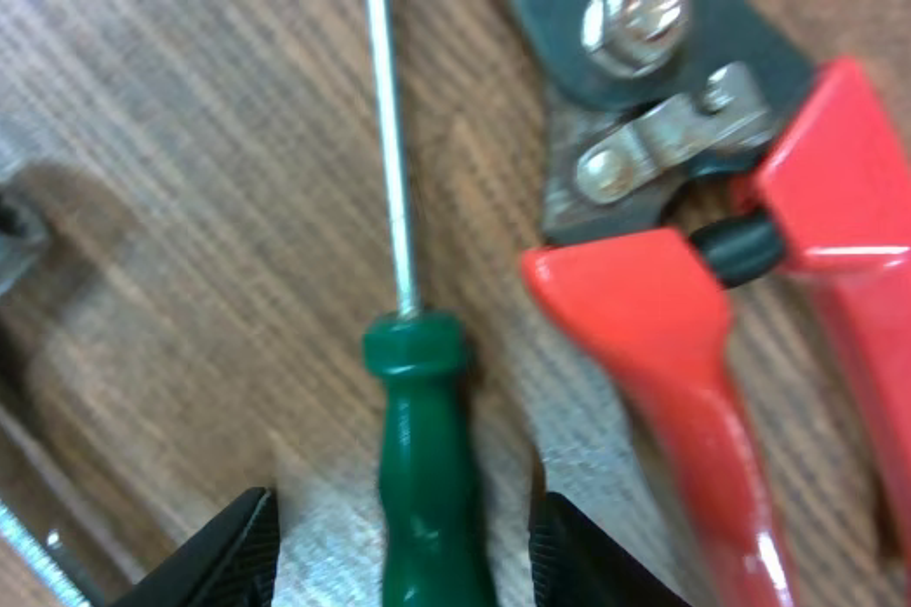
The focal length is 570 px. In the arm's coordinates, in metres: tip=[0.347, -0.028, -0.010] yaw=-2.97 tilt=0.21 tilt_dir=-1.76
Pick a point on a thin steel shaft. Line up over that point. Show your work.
Thin steel shaft: at (381, 28)
Going straight down, the gripper lands at: (403, 518)
Error right in the picture ≈ -0.003 m
Error up in the picture ≈ 0.077 m
Picture right, in the arm's axes = (cos(yaw), sin(yaw)) = (cos(-2.97), sin(-2.97)) = (-0.985, -0.171)
Picture up, in the arm's axes = (-sin(yaw), cos(yaw)) = (0.171, -0.985)
Move = error right × picture right + error up × picture up = -0.003 × (-0.985, -0.171) + 0.077 × (0.171, -0.985) = (0.016, -0.075) m
Goal = tip + move = (0.347, -0.028) + (0.016, -0.075) = (0.363, -0.103) m
Length of the move = √(0.016² + (-0.075)²) = 0.077 m
Lined up already (within 0.02 m)? 0.077 ≥ 0.02, so no
